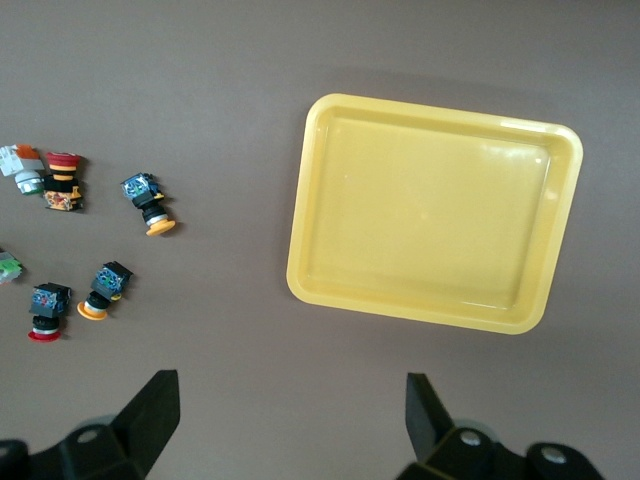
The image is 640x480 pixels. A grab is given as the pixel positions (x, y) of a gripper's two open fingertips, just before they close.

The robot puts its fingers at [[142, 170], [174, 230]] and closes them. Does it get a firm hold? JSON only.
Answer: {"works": true}

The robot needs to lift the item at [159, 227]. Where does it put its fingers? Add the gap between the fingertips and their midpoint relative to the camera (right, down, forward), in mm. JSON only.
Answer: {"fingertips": [[137, 211], [173, 193]], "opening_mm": 57, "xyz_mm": [-226, -53, 520]}

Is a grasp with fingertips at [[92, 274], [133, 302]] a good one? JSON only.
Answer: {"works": true}

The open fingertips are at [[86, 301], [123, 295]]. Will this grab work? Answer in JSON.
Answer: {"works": false, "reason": "finger_hits_object"}

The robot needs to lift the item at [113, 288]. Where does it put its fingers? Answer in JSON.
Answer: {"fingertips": [[91, 265], [126, 315]]}

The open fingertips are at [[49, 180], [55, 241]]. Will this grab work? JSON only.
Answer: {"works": false, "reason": "finger_hits_object"}

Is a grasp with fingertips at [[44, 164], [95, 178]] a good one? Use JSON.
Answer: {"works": true}

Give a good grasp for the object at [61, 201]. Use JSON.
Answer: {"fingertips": [[68, 212], [70, 149]]}

